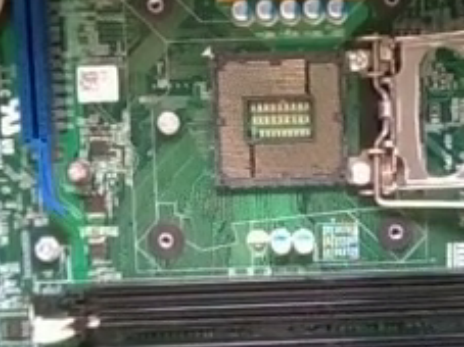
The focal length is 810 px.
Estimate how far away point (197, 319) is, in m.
0.262
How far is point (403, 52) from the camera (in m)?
0.250
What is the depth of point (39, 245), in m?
0.261
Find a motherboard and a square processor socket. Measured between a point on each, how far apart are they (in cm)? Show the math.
Motherboard: at (162, 45), depth ≈ 25.6 cm
Square processor socket: at (279, 103), depth ≈ 25.7 cm
Gap across the image ≈ 4.1 cm
Depth gap = 25.7 - 25.6 = 0.1 cm
Distance = sqrt(gap across the image^2 + depth gap^2) = sqrt(4.1^2 + 0.1^2) = 4.1 cm
